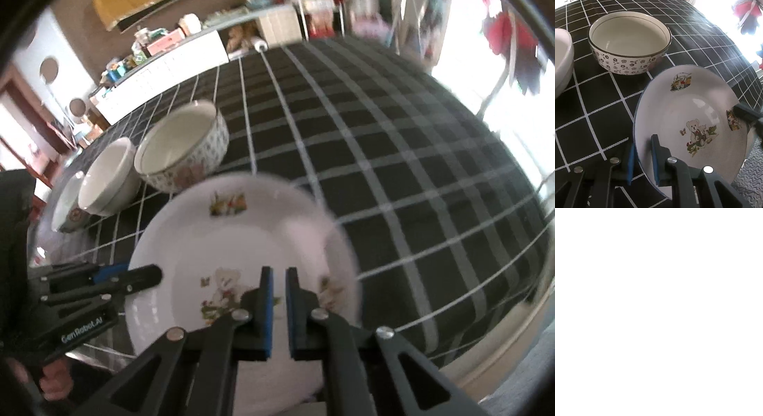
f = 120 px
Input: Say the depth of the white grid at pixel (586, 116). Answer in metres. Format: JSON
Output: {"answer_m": 0.124}
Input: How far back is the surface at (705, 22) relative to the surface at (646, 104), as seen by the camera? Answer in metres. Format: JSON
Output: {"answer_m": 0.207}
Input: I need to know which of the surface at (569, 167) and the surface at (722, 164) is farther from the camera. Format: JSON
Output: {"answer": "surface at (722, 164)"}
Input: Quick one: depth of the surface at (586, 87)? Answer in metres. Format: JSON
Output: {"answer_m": 0.135}
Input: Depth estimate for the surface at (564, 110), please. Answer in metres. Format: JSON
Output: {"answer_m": 0.116}
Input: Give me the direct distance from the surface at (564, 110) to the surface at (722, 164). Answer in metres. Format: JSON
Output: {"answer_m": 0.232}
